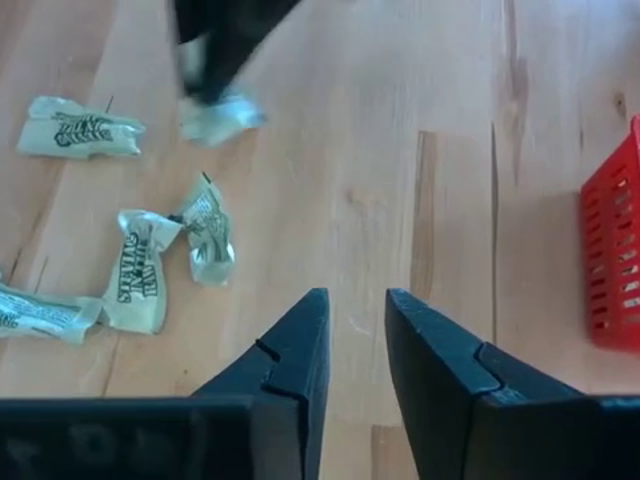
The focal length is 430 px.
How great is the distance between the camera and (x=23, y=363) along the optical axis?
186mm

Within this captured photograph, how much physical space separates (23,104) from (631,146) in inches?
11.54

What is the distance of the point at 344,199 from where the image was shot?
22.5 centimetres

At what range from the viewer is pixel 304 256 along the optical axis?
214mm

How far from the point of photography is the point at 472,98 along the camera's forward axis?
252mm

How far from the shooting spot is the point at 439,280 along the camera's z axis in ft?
0.715

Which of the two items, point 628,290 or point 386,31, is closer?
point 628,290

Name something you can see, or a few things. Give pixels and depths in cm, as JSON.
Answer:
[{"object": "basket", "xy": [623, 254], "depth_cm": 19.2}, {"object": "wrapper", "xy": [222, 120], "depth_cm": 22.6}]

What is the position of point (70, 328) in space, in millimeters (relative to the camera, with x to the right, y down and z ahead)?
(-105, 37, 182)

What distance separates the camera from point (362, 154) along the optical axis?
23.3cm

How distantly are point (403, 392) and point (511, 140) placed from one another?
20.3 centimetres

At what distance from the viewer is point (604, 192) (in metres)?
0.214

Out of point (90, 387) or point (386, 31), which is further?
point (386, 31)

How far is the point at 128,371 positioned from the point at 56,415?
0.568ft

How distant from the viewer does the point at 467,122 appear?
247 mm

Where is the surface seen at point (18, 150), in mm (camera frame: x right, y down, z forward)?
(-148, -44, 212)

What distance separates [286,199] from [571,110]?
0.597 ft
